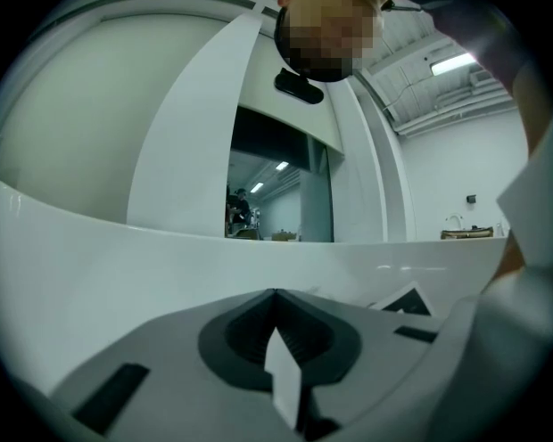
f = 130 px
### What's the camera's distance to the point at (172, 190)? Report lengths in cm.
The camera is 22.2 centimeters from the point at (172, 190).

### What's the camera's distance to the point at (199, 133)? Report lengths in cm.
The depth is 25.2 centimeters.

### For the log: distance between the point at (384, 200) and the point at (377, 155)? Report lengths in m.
Straight line: 1.033 meters.

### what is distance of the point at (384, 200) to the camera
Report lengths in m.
About 0.654 meters from the camera.

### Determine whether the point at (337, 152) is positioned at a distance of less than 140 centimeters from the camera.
yep

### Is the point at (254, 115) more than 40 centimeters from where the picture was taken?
yep

